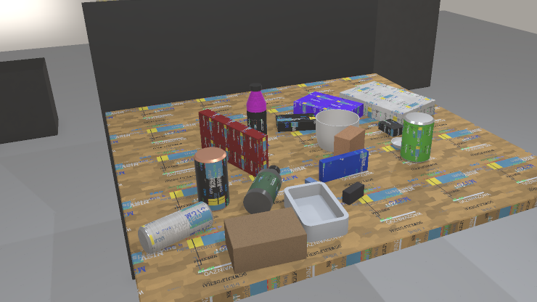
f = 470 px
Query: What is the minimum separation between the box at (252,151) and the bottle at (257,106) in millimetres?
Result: 71 mm
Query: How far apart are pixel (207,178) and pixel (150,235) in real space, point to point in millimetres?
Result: 163 mm
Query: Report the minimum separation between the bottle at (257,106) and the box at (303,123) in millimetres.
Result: 60 mm
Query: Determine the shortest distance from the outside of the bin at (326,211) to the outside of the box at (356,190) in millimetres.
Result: 29 mm
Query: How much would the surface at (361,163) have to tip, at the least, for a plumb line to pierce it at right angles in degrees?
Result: 90°
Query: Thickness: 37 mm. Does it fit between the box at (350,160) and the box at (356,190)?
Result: yep
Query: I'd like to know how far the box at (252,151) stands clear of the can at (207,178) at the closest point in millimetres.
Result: 103 mm
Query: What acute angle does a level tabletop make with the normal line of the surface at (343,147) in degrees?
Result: 0°
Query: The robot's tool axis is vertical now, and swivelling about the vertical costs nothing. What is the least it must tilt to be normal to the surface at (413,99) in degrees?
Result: 0°
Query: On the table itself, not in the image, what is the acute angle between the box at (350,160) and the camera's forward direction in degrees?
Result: 66°
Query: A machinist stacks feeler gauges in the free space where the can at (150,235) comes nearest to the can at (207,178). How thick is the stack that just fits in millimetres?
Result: 25 mm
